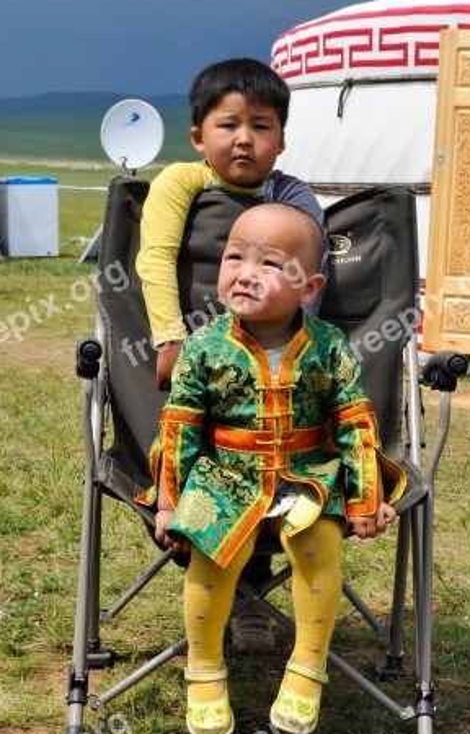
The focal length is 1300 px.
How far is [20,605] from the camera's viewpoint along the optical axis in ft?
11.3

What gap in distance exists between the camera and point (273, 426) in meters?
2.56

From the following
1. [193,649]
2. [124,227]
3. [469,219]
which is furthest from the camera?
[469,219]

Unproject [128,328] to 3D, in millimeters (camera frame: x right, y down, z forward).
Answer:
(-248, -89, 3018)

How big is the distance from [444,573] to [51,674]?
1.29m

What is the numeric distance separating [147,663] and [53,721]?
9.1 inches

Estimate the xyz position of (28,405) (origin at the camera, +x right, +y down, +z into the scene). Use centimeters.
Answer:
(-97, 18, 614)

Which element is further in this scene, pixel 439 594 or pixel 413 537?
pixel 439 594

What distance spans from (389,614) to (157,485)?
3.71ft

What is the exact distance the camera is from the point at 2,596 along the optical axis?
11.6 ft

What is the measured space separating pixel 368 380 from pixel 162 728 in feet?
3.07

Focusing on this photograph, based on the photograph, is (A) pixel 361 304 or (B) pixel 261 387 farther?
(A) pixel 361 304

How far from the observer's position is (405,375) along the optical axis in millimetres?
3168

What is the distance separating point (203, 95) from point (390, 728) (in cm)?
143

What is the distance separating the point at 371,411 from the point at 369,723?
670mm

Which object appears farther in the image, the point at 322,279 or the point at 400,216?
the point at 400,216

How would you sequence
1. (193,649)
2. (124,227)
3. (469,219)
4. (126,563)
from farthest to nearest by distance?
(469,219), (126,563), (124,227), (193,649)

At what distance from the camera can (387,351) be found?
306cm

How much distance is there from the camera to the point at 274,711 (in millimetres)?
2497

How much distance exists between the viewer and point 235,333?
2598 mm

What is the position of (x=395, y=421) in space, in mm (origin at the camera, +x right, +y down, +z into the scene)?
(378, 128, 3052)

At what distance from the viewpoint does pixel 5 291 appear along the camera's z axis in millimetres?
11030

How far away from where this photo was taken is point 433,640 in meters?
3.28
